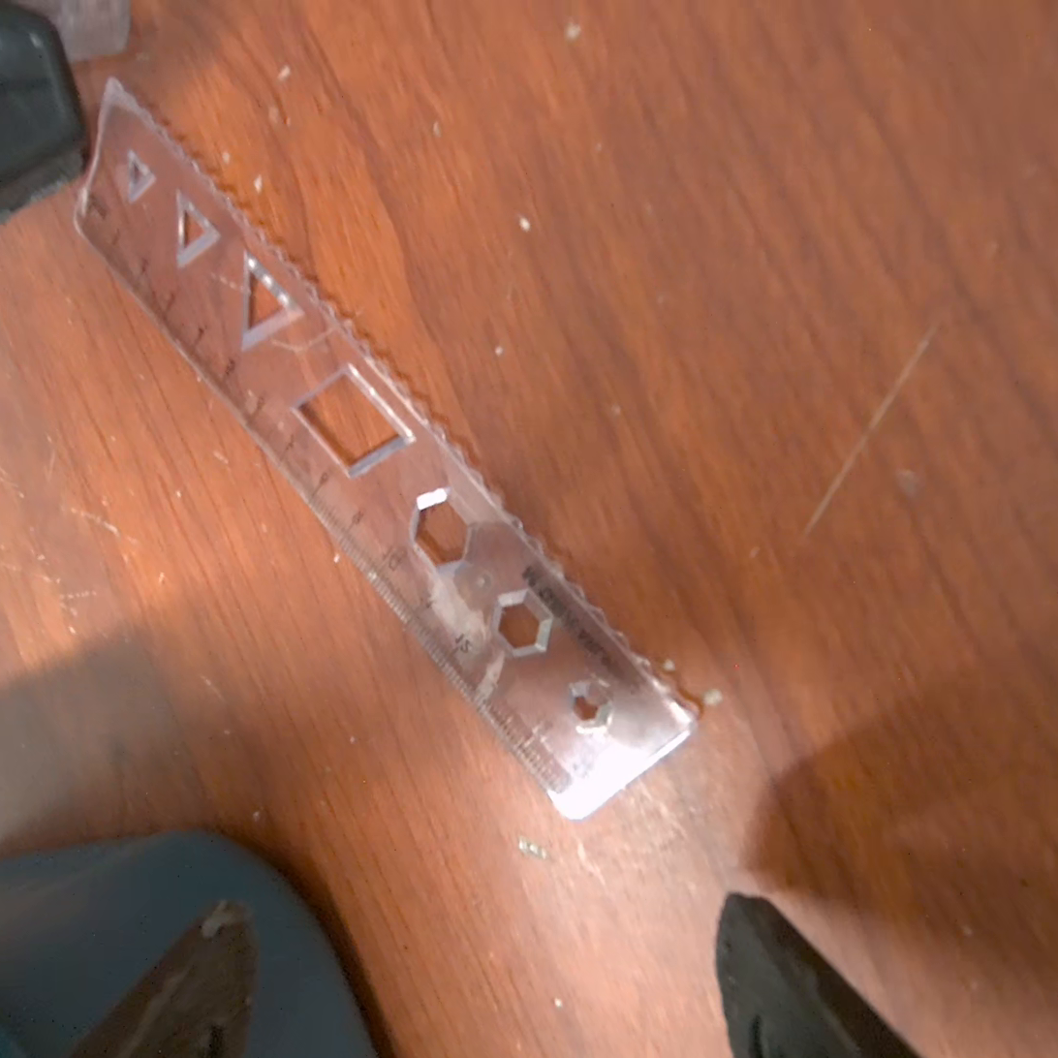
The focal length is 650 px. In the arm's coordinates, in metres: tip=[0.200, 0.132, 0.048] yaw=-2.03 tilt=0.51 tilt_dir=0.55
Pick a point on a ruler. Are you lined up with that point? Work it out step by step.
Ruler: at (525, 647)
Spot straight below the gripper: (585, 812)
Error right in the image ~ -0.013 m
Error up in the image ~ 0.030 m
Image right, in the arm's axes = (cos(yaw), sin(yaw)) = (cos(-2.03), sin(-2.03)) = (-0.443, -0.896)
Image up, in the arm's axes = (-sin(yaw), cos(yaw)) = (0.896, -0.443)
Move = error right * image right + error up * image up = -0.013 * (-0.443, -0.896) + 0.030 * (0.896, -0.443) = (0.033, -0.002) m
Target = tip + move = (0.200, 0.132) + (0.033, -0.002) = (0.233, 0.130) m
Distance to move = sqrt(0.033**2 + (-0.002)**2) = 0.033 m
Lined up (within 0.02 m)? 0.033 >= 0.02, so no
